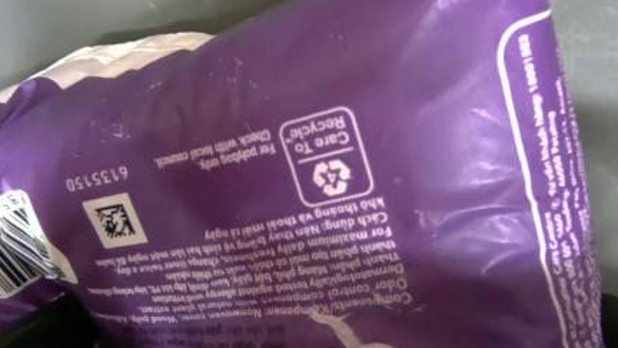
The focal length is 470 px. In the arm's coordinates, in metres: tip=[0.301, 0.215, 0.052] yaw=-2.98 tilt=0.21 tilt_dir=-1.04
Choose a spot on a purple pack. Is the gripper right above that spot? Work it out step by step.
Purple pack: pixel (291, 189)
Where the gripper would land: (324, 320)
Offset right in the picture: about -0.003 m
Offset up in the picture: about 0.037 m
Picture right, in the arm's axes = (cos(yaw), sin(yaw)) = (cos(-2.98), sin(-2.98)) = (-0.987, -0.161)
Picture up, in the arm's axes = (-sin(yaw), cos(yaw)) = (0.161, -0.987)
Move = offset right * picture right + offset up * picture up = -0.003 * (-0.987, -0.161) + 0.037 * (0.161, -0.987) = (0.009, -0.036) m
New position = tip + move = (0.301, 0.215) + (0.009, -0.036) = (0.310, 0.179) m
Distance to move = sqrt(0.009^2 + (-0.036)^2) = 0.037 m
Lined up (within 0.02 m)? 0.037 >= 0.02, so no
